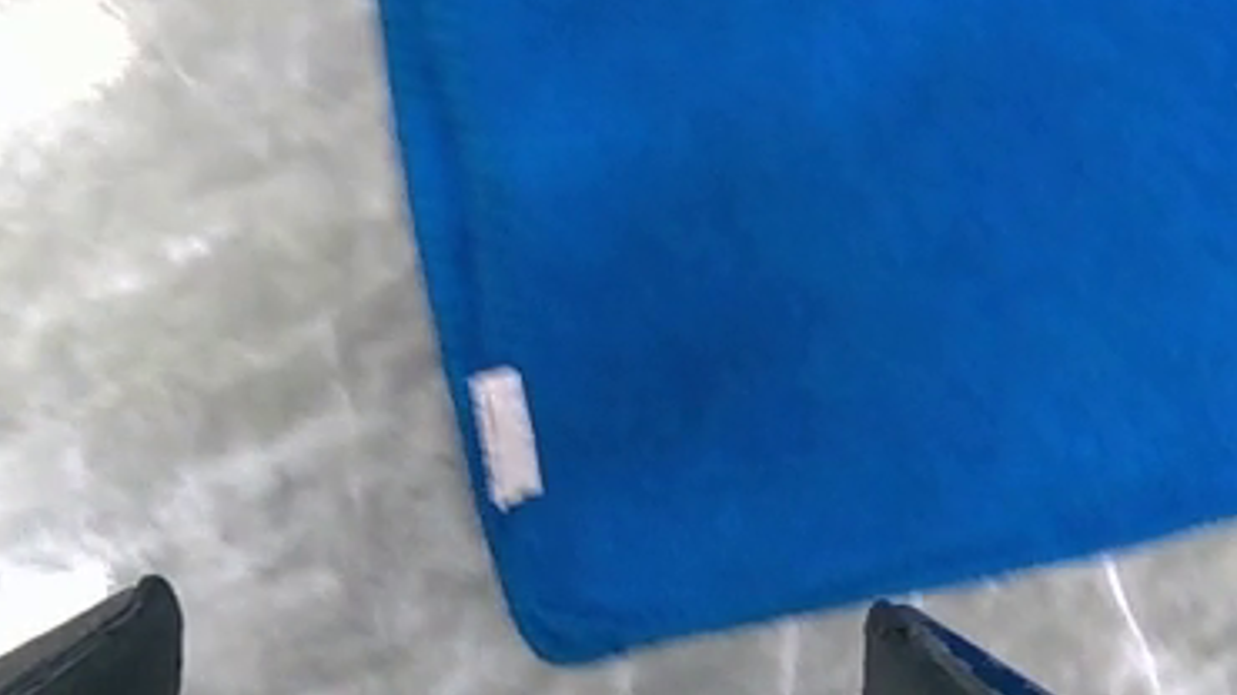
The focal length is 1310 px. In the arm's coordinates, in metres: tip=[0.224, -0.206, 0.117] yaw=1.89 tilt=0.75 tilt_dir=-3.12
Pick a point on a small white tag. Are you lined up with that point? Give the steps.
Small white tag: at (496, 392)
Where the gripper would land, going straight down: (398, 470)
Offset right in the picture ≈ 0.019 m
Offset up in the picture ≈ 0.015 m
Picture right, in the arm's axes = (cos(yaw), sin(yaw)) = (cos(1.89), sin(1.89)) = (-0.314, 0.949)
Picture up, in the arm's axes = (-sin(yaw), cos(yaw)) = (-0.949, -0.314)
Move = offset right * picture right + offset up * picture up = 0.019 * (-0.314, 0.949) + 0.015 * (-0.949, -0.314) = (-0.020, 0.013) m
Target = tip + move = (0.224, -0.206) + (-0.020, 0.013) = (0.204, -0.193) m
Distance to move = sqrt((-0.020)^2 + 0.013^2) = 0.024 m
Lined up (within 0.02 m)? 0.024 >= 0.02, so no
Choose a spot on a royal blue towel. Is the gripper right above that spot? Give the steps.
Royal blue towel: at (1011, 111)
Where the gripper would land, going straight down: (398, 470)
Offset right in the picture ≈ 0.121 m
Offset up in the picture ≈ 0.071 m
Picture right, in the arm's axes = (cos(yaw), sin(yaw)) = (cos(1.89), sin(1.89)) = (-0.314, 0.949)
Picture up, in the arm's axes = (-sin(yaw), cos(yaw)) = (-0.949, -0.314)
Move = offset right * picture right + offset up * picture up = 0.121 * (-0.314, 0.949) + 0.071 * (-0.949, -0.314) = (-0.105, 0.093) m
Target = tip + move = (0.224, -0.206) + (-0.105, 0.093) = (0.119, -0.113) m
Distance to move = sqrt((-0.105)^2 + 0.093^2) = 0.140 m
Lined up (within 0.02 m)? 0.140 >= 0.02, so no
